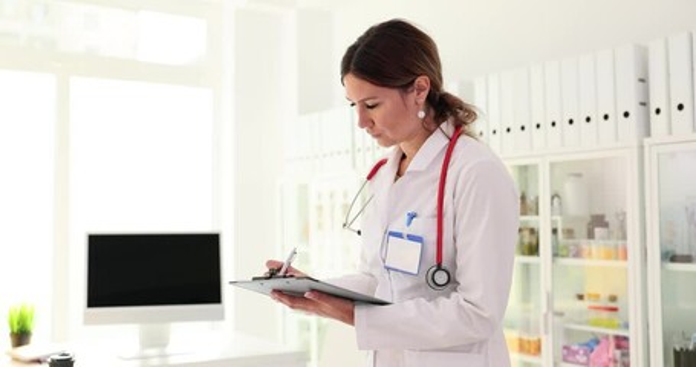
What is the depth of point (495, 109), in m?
3.158
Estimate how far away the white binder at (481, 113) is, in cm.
323.4
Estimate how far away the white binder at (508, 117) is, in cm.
309.0
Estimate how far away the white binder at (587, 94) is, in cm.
275.6
